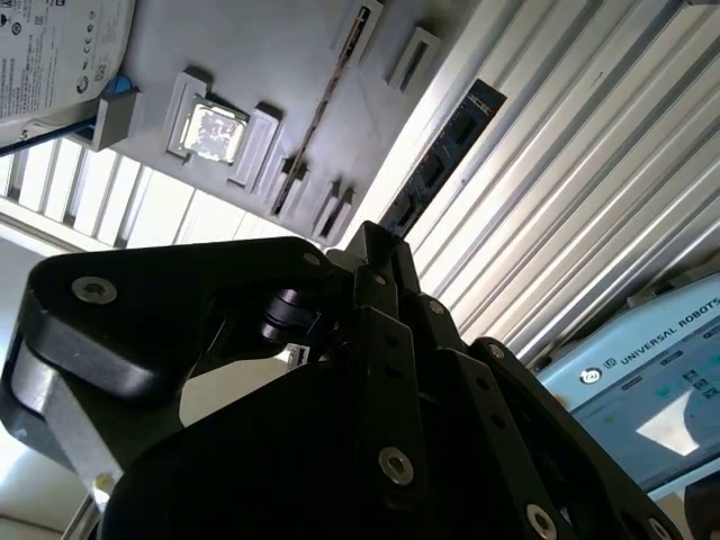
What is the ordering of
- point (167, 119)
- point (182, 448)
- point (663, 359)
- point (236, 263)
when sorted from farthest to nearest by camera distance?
point (663, 359), point (167, 119), point (236, 263), point (182, 448)

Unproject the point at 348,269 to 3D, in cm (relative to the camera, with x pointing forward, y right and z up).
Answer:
(12.2, -0.3, 0.0)

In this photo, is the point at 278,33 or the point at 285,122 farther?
the point at 285,122

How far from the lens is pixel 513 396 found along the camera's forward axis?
4.06 inches

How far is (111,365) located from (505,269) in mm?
320

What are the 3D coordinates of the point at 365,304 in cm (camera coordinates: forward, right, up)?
(10.3, 0.1, -0.8)

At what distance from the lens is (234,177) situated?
0.975 feet

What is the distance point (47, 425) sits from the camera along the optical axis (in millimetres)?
74

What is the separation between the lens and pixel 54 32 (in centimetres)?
19.6

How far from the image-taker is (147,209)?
325 mm

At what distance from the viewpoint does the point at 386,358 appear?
8.4 centimetres

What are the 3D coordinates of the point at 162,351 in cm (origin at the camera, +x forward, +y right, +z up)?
(6.8, -3.0, -1.3)

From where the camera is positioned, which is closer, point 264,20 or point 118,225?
point 264,20

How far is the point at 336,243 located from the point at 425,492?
0.911 ft

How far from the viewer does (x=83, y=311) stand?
0.221ft

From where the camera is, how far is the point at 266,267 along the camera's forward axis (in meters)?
0.098

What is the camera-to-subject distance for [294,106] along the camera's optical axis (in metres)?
0.281

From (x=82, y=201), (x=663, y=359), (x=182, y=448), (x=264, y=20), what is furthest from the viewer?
(x=663, y=359)

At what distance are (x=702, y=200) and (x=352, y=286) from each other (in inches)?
12.72

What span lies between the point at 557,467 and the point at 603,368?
29.9 centimetres

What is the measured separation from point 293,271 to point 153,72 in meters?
0.236

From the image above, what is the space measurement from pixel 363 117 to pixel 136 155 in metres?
0.155

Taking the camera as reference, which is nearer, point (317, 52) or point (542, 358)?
point (317, 52)
